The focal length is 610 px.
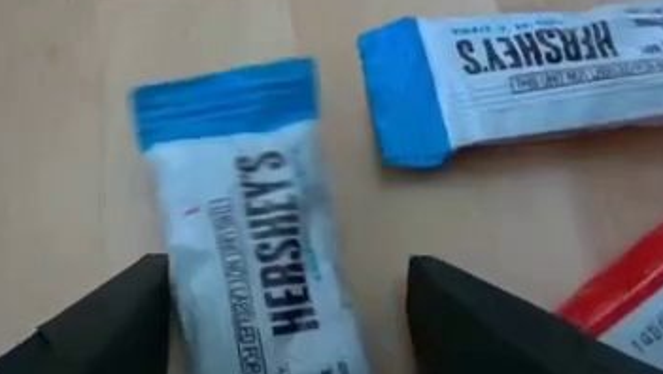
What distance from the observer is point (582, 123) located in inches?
4.74

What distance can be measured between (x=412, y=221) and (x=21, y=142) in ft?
0.256

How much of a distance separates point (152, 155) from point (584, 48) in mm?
86

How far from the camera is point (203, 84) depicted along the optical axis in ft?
0.349

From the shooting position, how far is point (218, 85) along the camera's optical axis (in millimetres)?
106

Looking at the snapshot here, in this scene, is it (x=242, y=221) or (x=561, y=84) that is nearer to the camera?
(x=242, y=221)

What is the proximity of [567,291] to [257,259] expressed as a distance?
58mm

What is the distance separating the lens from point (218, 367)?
0.092 metres

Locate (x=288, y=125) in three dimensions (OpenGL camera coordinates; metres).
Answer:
(-0.008, 0.010, -0.104)

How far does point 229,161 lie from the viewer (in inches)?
3.98

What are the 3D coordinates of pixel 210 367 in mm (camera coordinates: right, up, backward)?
(-19, -27, -92)

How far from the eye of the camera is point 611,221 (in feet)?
0.407

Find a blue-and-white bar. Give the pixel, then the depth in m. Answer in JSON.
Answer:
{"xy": [269, 284], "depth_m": 0.096}

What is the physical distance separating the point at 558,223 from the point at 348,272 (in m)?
0.041

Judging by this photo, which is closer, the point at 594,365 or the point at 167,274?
the point at 594,365

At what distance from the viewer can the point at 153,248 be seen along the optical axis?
0.110 m

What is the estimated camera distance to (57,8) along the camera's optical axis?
127 mm

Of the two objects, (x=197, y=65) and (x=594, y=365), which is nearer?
(x=594, y=365)
